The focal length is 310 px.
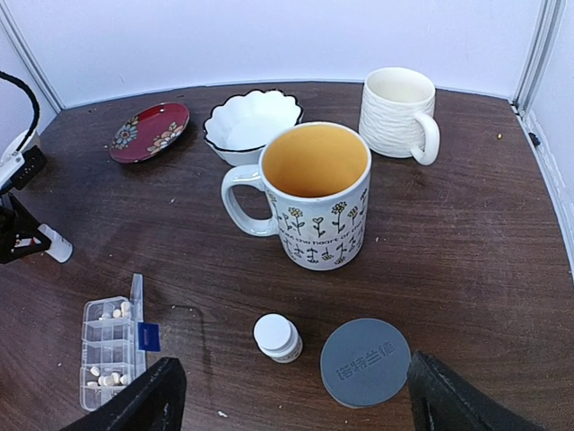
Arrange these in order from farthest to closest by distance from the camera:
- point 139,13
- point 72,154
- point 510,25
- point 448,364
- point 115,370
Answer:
point 72,154
point 139,13
point 510,25
point 115,370
point 448,364

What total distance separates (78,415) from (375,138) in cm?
49.1

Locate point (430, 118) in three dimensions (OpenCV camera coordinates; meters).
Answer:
(0.156, -0.106, 0.308)

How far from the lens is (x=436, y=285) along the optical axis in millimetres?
276

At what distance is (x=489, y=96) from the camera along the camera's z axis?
0.444m

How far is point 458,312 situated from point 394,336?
0.482 ft

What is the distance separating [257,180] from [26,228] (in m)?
0.303

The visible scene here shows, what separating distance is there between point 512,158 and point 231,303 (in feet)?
1.386

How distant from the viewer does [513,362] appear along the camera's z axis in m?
0.214

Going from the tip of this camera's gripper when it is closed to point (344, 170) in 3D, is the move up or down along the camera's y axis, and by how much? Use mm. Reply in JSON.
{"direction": "up", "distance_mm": 93}

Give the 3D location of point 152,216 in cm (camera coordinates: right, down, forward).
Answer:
(-18.5, 0.5, 37.8)

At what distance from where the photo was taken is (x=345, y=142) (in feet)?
0.821

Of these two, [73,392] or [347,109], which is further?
[347,109]

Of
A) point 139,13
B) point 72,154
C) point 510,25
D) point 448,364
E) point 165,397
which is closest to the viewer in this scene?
point 165,397

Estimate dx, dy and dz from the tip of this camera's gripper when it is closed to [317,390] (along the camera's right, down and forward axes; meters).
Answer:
(0.022, 0.101, 0.144)

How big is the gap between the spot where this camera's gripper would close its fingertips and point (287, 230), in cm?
16.8

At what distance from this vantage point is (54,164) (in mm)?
511

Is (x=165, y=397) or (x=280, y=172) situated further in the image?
(x=280, y=172)

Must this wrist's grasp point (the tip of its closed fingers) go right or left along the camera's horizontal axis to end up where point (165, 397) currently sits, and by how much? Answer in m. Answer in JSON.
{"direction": "left", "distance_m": 0.043}

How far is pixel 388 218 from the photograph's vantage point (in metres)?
0.329

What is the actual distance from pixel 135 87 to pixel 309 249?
2.070ft

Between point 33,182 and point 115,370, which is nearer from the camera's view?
point 115,370

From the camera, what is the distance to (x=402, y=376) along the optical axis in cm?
14.2

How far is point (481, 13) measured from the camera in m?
0.360

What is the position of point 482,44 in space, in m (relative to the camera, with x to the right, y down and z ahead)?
(0.334, -0.293, 0.401)

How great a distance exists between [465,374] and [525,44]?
0.535 metres

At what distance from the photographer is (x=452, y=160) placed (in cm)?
36.7
